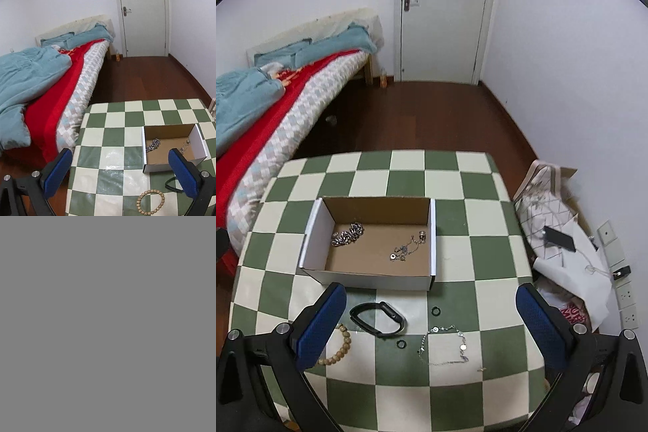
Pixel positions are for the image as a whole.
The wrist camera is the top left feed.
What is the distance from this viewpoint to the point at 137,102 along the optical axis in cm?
50.2

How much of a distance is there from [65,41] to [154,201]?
7.394 ft

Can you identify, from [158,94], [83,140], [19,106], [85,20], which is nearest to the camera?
[83,140]

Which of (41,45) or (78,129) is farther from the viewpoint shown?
(41,45)

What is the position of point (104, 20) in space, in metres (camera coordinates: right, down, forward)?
(-0.112, -1.512, 1.629)

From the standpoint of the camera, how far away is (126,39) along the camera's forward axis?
191.7 cm

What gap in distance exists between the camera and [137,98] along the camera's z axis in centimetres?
120.9

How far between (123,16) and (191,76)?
1490mm

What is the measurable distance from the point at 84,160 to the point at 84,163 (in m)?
0.01

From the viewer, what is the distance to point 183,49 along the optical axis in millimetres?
1373

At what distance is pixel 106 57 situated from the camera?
221.9 cm

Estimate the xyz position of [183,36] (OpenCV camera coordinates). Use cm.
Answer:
(107.3, -109.4, 125.8)

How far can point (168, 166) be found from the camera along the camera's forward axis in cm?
24.2

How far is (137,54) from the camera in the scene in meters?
2.10

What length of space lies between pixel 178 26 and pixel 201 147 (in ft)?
6.37

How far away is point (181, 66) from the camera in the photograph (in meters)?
1.53

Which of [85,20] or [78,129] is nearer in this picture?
[78,129]

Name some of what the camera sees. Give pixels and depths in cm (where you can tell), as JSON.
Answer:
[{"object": "chunky silver chain", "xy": [152, 144]}, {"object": "wooden bead bracelet", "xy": [150, 202]}, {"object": "open cardboard box", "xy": [200, 143], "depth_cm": 24.3}, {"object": "white door", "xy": [143, 18], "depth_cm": 157.7}]
